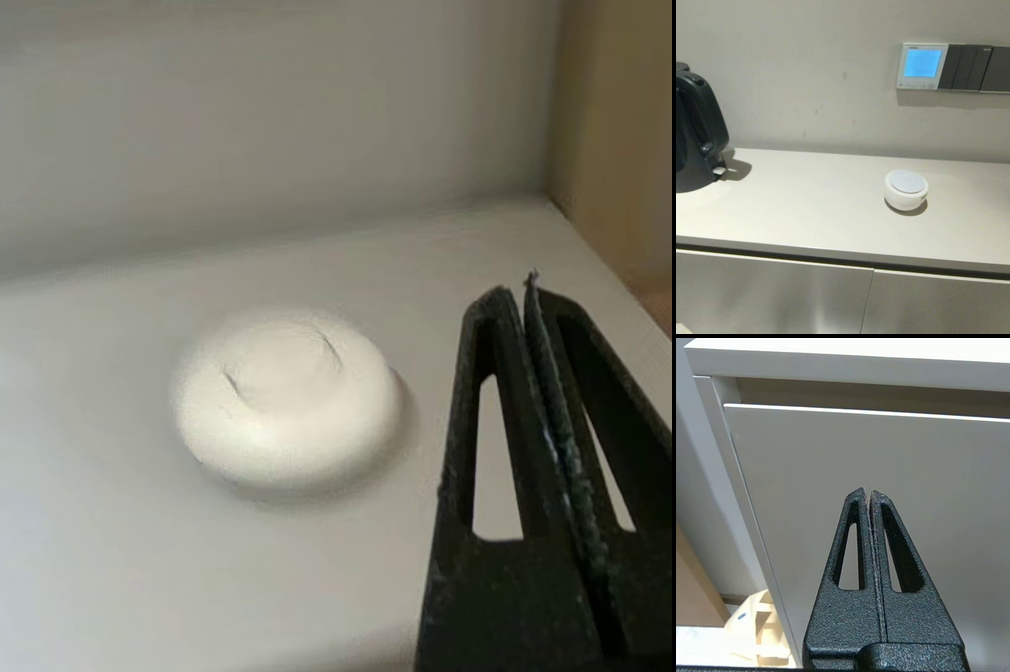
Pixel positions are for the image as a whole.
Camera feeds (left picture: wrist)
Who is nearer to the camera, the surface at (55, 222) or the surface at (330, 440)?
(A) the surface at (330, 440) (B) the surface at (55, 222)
A
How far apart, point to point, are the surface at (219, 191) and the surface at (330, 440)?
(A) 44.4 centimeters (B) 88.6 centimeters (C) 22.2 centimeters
C
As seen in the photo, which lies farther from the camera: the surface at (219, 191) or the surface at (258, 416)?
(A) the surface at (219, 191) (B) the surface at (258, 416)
A
